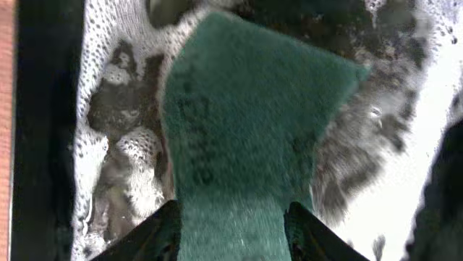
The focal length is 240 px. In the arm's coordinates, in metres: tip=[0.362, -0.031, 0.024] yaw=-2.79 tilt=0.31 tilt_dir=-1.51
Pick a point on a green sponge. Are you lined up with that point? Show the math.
Green sponge: at (246, 124)
Where the gripper would land: (228, 203)
Error right in the image ≈ 0.007 m
Error up in the image ≈ 0.036 m
Image right, in the arm's axes = (cos(yaw), sin(yaw)) = (cos(-2.79), sin(-2.79)) = (-0.939, -0.344)
Image up, in the arm's axes = (-sin(yaw), cos(yaw)) = (0.344, -0.939)
Move = error right × image right + error up × image up = 0.007 × (-0.939, -0.344) + 0.036 × (0.344, -0.939) = (0.006, -0.036) m
Target = tip + move = (0.362, -0.031) + (0.006, -0.036) = (0.368, -0.067) m
Length of the move = √(0.006² + (-0.036)²) = 0.036 m
Lined up (within 0.02 m)? 0.036 ≥ 0.02, so no
